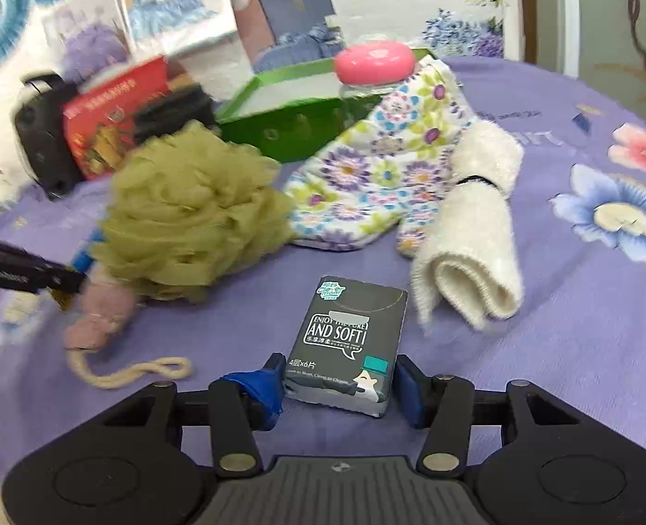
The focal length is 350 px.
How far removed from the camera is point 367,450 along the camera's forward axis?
0.134 m

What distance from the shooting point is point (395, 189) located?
263 mm

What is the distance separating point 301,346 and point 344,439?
0.169 ft

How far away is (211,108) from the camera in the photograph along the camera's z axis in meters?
0.285

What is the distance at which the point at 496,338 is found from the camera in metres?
0.151

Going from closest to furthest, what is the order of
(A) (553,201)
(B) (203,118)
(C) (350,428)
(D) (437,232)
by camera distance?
(C) (350,428), (D) (437,232), (A) (553,201), (B) (203,118)

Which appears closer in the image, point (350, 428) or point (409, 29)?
point (350, 428)

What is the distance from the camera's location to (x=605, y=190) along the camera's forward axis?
22.9 centimetres

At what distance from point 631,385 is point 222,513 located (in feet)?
0.596

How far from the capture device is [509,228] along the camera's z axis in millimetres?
174

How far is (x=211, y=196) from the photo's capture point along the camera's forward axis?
0.203 meters

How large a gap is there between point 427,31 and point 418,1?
5.9 centimetres

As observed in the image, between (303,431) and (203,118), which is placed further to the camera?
(203,118)

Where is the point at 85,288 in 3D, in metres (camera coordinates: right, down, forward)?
(-0.184, 0.017, 0.221)

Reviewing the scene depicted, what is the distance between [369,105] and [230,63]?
17.31 inches

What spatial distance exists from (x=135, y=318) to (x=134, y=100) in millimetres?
418

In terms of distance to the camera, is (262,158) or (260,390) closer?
(260,390)

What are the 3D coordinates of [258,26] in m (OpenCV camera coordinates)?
(-0.117, -0.412, 0.495)

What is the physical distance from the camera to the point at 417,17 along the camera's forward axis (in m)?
0.477

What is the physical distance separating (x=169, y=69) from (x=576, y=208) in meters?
0.661

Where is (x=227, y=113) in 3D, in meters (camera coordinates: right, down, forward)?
(-0.123, -0.189, 0.400)

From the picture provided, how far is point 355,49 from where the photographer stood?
0.236 meters

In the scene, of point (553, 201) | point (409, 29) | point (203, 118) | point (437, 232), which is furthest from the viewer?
point (409, 29)
